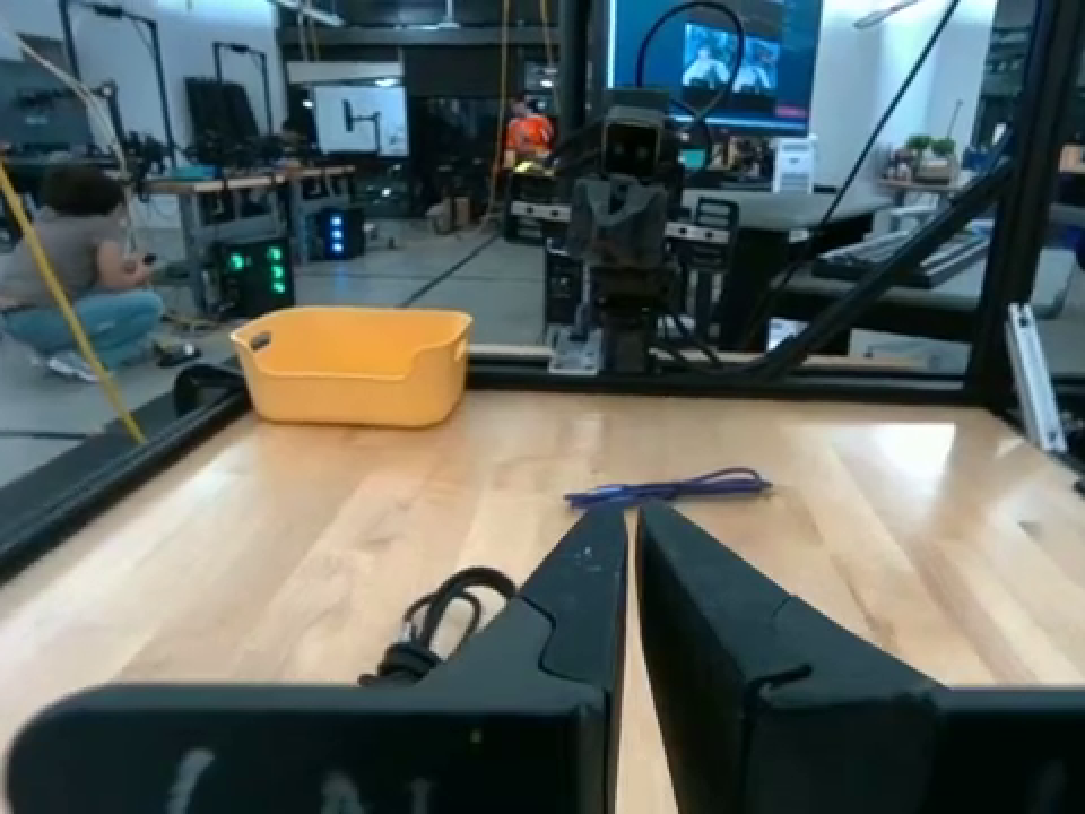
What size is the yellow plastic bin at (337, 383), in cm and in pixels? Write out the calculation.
Real size ≈ 19.8 cm
Edge pixels: (239, 362), (465, 370)
Size in the image = √((465 - 239)² + (370 - 362)²) = 226 px
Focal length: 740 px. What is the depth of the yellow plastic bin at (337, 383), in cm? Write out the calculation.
Depth = focal length × real size / size in the image = 740 × 19.8 / 226 = 64.8 cm
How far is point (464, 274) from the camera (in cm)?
567.2
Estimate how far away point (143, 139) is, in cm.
456.4
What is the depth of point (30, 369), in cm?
362.2
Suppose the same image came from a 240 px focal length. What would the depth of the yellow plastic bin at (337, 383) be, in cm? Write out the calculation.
Depth = focal length × real size / size in the image = 240 × 19.8 / 226 = 21.0 cm
